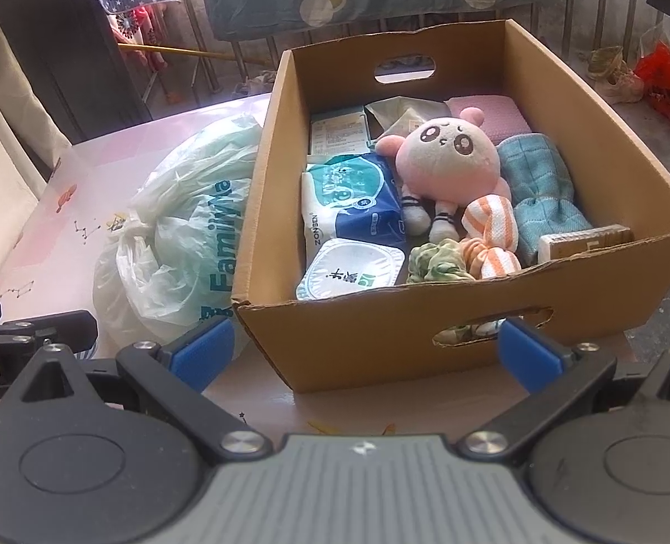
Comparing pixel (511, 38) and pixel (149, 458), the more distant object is pixel (511, 38).
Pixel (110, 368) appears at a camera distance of 86 mm.
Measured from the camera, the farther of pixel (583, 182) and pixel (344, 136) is pixel (344, 136).
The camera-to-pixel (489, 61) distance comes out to 457 mm.
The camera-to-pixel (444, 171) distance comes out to 345 mm.
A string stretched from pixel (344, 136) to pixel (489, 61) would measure 218 mm.
